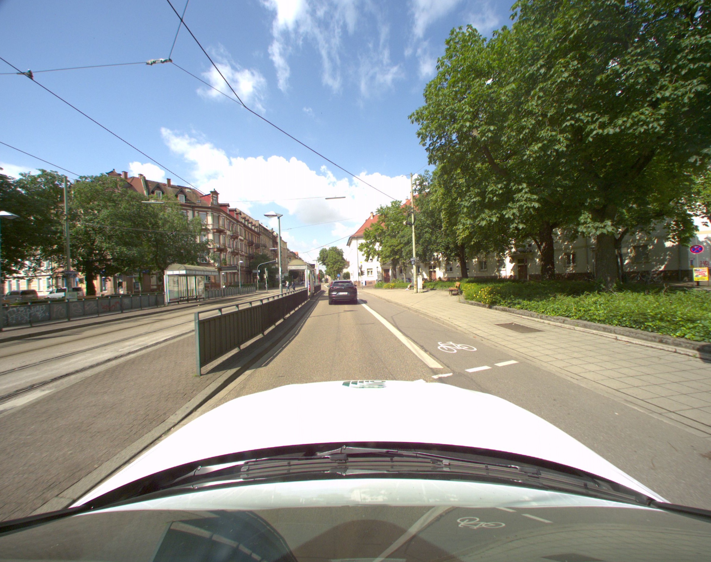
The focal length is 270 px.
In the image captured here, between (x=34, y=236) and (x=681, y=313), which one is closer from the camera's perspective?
(x=681, y=313)

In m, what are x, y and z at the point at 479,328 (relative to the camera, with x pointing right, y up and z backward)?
(3.41, -1.39, -7.66)

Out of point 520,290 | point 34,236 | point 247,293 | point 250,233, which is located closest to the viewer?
point 520,290

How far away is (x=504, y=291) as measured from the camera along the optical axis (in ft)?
34.6

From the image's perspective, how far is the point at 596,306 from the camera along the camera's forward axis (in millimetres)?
6846

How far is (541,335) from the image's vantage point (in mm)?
6507

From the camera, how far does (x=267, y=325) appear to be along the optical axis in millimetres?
7370

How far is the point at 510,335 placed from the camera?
666cm

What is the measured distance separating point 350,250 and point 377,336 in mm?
60093

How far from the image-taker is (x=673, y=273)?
22986 mm

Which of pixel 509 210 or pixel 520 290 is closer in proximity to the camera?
pixel 509 210

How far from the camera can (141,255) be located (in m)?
26.6

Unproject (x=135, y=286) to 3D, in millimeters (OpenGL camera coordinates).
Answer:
(-36038, -1176, -42658)

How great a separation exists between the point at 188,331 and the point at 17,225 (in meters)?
19.4

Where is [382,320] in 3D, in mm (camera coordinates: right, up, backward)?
(817, -1488, -9799)

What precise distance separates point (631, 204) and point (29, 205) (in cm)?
3031

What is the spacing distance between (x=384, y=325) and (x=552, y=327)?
15.3 ft

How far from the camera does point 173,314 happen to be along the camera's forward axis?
46.4ft

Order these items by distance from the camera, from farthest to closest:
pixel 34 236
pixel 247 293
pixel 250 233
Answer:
pixel 250 233 → pixel 247 293 → pixel 34 236

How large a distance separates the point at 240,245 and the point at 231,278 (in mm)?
9541

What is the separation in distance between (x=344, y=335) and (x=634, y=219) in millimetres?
26701

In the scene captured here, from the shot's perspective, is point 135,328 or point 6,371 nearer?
point 6,371

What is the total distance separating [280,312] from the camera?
30.6 feet
